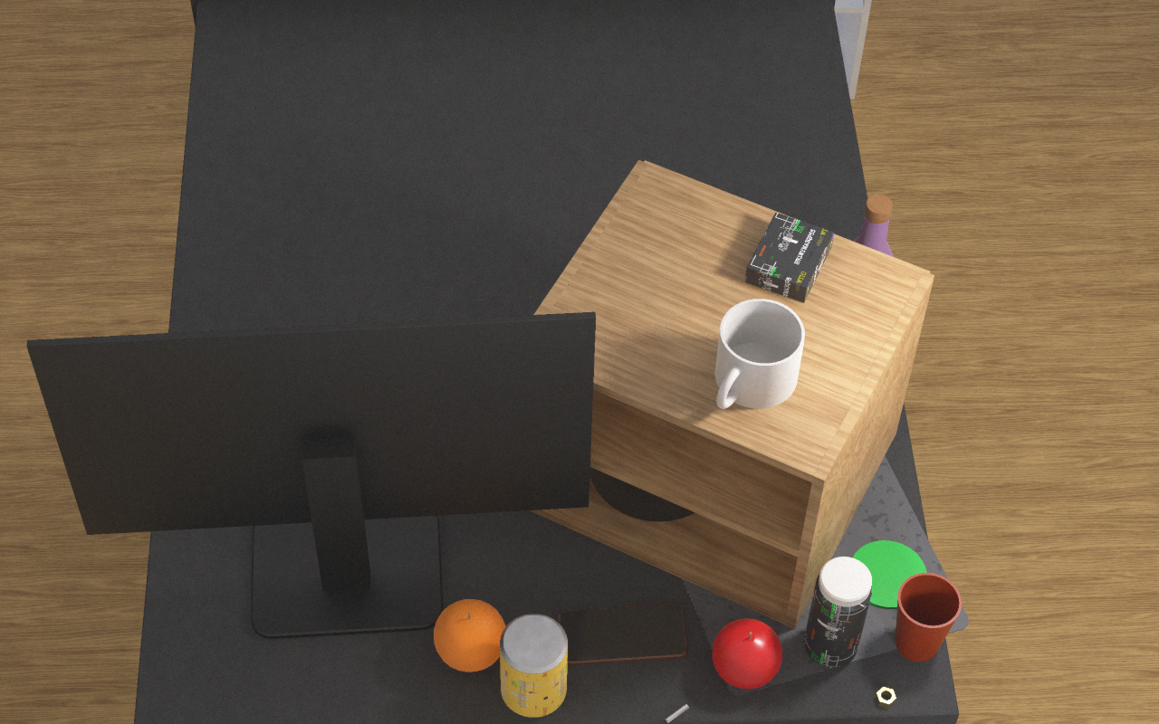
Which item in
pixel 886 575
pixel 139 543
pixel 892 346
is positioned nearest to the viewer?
pixel 892 346

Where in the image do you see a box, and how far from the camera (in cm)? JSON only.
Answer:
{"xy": [789, 257], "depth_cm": 228.5}

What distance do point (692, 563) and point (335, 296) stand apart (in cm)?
60.3

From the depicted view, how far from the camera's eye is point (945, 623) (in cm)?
228.3

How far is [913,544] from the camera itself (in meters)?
2.458

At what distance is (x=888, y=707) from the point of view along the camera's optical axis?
232.7cm

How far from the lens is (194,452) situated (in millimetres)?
2201

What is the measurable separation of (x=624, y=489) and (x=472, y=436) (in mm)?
270

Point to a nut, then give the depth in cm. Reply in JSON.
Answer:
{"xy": [886, 692], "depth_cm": 233.4}

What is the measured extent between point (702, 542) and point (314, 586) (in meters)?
0.455

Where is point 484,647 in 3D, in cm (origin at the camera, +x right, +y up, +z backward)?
(-10.5, -31.6, -229.6)

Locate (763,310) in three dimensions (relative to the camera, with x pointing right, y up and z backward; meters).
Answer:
(0.195, 0.054, -2.198)

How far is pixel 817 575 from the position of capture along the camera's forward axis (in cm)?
238.2

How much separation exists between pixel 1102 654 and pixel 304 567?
1530 mm

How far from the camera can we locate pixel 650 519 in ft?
8.048

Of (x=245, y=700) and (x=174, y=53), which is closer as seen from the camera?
(x=245, y=700)

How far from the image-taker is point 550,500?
7.639 ft

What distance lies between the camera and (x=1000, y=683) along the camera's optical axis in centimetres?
333.5

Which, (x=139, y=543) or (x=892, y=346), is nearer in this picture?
(x=892, y=346)
